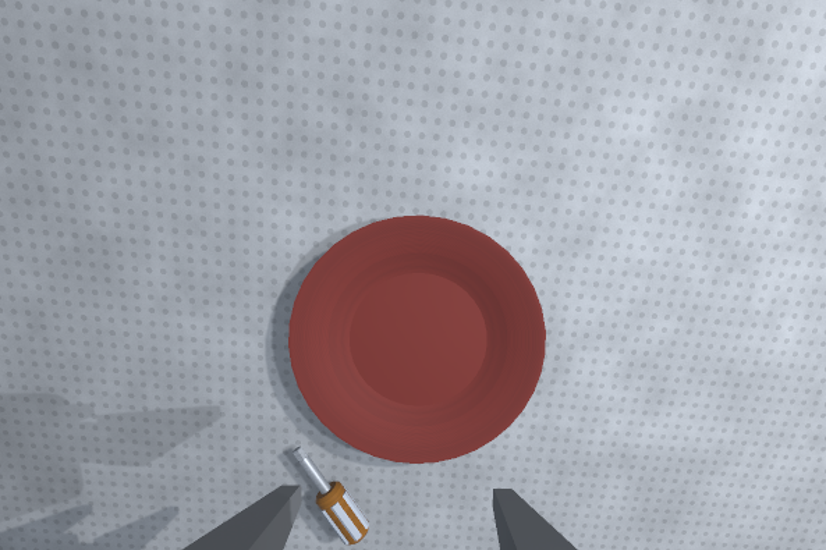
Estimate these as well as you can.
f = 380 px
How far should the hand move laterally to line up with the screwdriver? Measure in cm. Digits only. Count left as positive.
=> +7.1
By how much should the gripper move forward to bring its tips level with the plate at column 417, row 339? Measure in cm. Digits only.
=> 19.7
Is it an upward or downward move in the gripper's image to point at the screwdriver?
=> down
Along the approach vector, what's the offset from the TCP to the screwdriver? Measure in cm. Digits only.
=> 17.7
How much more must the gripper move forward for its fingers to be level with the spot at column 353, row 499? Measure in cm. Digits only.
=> 19.8
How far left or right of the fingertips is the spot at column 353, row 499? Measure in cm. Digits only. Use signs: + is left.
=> +6.1
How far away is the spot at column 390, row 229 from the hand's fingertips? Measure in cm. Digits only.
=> 20.2
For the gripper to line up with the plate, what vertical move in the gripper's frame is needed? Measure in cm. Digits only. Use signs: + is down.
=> -0.7
